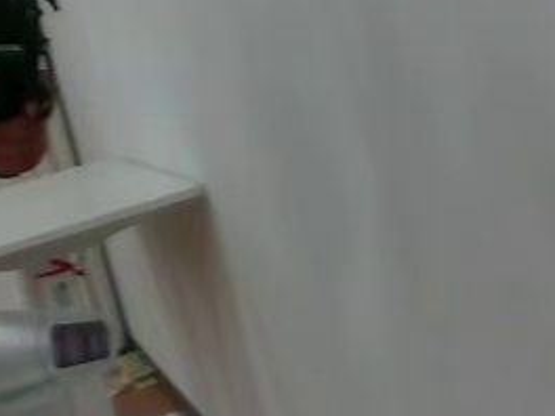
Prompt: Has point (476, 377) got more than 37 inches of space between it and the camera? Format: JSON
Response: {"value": true}

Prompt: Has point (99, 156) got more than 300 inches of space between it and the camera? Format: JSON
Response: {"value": false}

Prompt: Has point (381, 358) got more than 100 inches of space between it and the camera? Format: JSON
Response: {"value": false}

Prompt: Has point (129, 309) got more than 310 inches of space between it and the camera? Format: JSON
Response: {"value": false}

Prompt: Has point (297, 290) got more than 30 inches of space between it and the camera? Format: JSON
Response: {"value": true}

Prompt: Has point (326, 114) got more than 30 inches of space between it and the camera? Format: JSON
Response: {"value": true}

